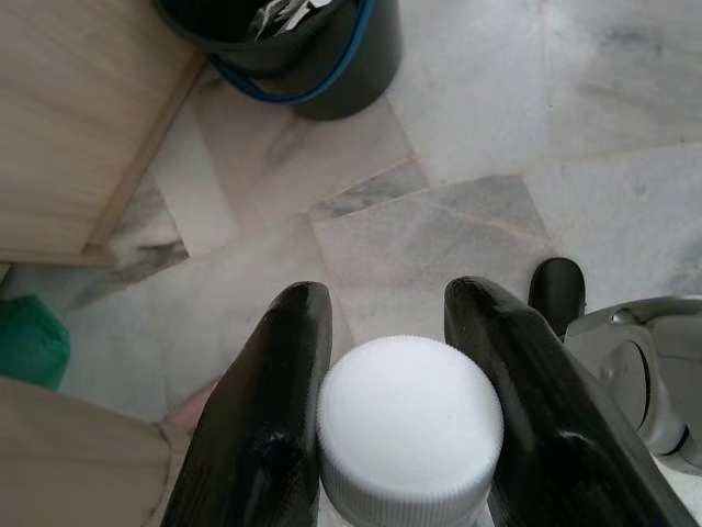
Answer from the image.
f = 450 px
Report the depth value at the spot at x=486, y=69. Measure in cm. 66 centimetres
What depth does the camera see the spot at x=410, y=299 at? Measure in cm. 66 centimetres
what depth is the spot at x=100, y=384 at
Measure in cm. 85 centimetres
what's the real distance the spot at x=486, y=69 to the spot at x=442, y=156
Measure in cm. 14 centimetres
